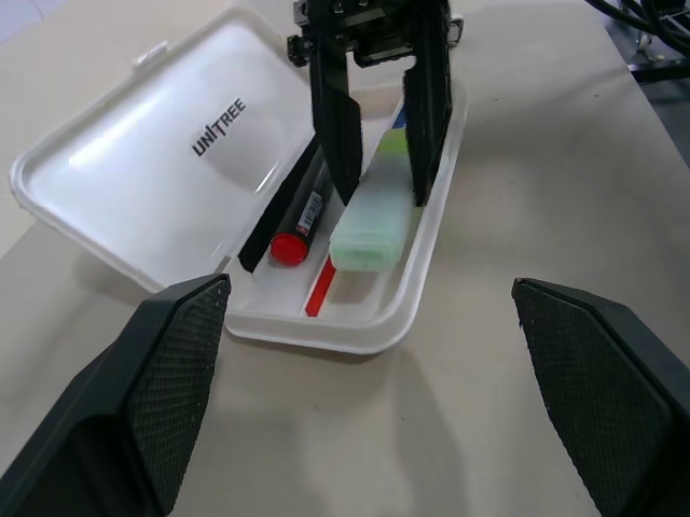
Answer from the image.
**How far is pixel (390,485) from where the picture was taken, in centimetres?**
13.3cm.

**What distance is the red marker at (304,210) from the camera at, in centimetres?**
22.2cm.

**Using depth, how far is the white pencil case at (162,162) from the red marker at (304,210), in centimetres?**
7.3cm.

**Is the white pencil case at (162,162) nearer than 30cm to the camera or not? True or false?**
True.

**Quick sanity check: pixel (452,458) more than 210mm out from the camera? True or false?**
False.

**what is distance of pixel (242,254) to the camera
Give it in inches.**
8.1in.

